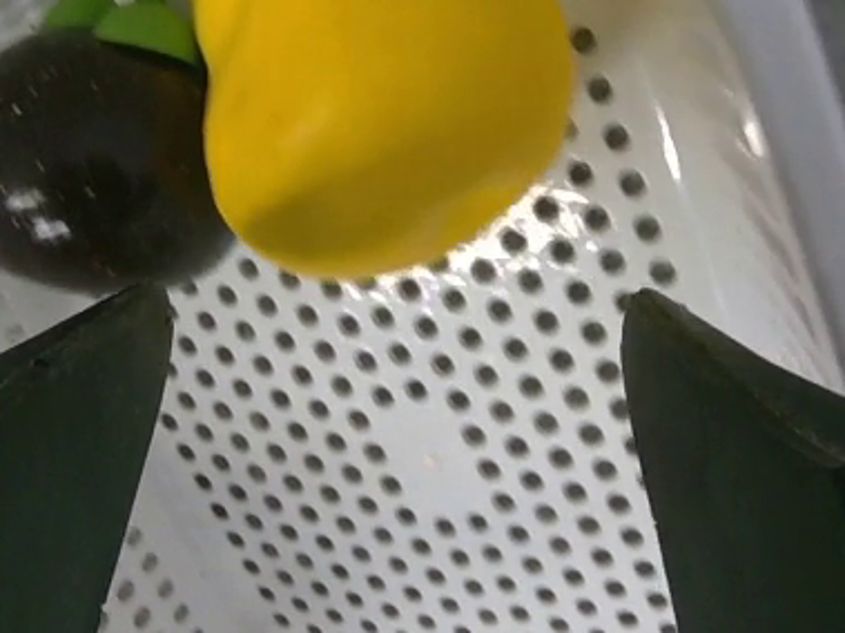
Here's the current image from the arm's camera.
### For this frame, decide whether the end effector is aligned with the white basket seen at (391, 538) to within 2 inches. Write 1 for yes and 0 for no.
0

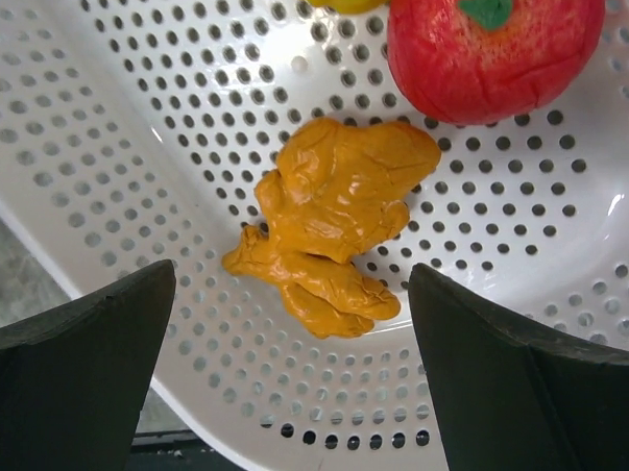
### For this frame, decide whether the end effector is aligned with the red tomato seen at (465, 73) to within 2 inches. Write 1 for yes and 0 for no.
0

